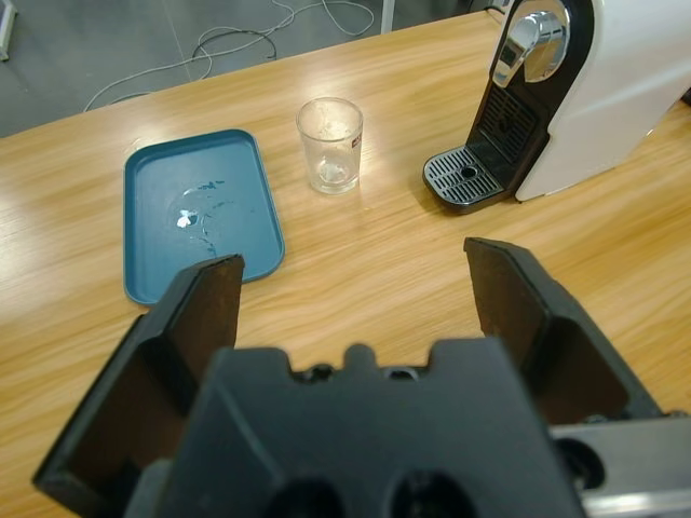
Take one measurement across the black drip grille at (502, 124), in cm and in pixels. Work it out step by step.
Physical size ~ 5.0 cm
Edge pixels: (490, 139), (520, 104)
Size in the image = sqrt((520 - 490)**2 + (139 - 104)**2) = 46 px
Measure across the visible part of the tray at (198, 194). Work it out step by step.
Physical size ~ 17.2 cm
Edge pixels: (124, 231), (270, 196)
Size in the image = sqrt((270 - 124)**2 + (231 - 196)**2) = 150 px
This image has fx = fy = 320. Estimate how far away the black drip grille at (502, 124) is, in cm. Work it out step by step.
Distance from the camera = focal length * physical size / size in the image = 320 * 5.0 / 46 = 34.8 cm
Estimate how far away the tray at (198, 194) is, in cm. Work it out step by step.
Distance from the camera = focal length * physical size / size in the image = 320 * 17.2 / 150 = 36.7 cm
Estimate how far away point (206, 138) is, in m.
0.44
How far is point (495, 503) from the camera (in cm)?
3.8
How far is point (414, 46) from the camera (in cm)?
55.2
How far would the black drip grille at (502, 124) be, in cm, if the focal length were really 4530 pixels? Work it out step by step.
Distance from the camera = focal length * physical size / size in the image = 4530 * 5.0 / 46 = 492.4 cm
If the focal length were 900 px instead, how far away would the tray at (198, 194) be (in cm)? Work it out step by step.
Distance from the camera = focal length * physical size / size in the image = 900 * 17.2 / 150 = 103.2 cm
